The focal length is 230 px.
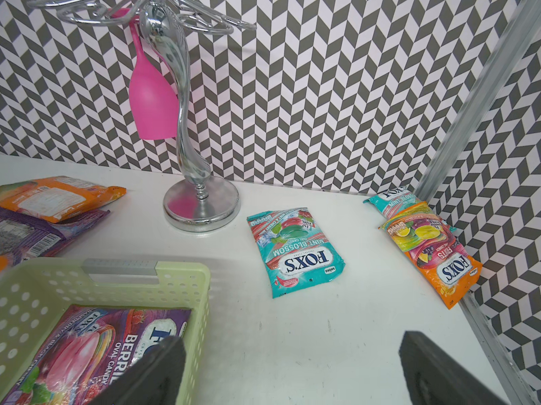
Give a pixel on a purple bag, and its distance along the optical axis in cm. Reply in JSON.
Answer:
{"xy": [6, 235], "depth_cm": 37.0}

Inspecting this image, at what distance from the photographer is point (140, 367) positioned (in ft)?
0.228

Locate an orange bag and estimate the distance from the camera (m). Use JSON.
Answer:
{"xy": [49, 197], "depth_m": 0.410}

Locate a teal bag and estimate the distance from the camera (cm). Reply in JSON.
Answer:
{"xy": [296, 252], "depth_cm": 39.7}

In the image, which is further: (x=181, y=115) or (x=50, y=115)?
(x=50, y=115)

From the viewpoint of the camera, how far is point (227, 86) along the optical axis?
1.466 ft

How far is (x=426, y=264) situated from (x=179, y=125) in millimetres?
478

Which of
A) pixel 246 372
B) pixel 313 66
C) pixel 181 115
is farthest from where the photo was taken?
pixel 313 66

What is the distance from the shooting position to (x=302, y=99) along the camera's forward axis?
0.453m

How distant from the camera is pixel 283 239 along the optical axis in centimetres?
41.7

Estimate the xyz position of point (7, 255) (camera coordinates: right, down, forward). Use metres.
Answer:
(-0.392, 0.075, 0.342)

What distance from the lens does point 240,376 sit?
0.267 meters

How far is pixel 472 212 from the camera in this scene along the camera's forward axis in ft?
1.445

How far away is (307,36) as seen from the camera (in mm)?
396

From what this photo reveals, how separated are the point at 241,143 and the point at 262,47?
0.173 meters

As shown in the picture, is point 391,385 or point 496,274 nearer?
point 391,385

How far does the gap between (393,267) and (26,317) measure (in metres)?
0.532

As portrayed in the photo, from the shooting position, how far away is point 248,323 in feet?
1.029

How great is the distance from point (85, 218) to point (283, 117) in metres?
0.418

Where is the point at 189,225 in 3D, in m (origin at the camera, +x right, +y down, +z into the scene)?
(-0.149, 0.042, 0.423)
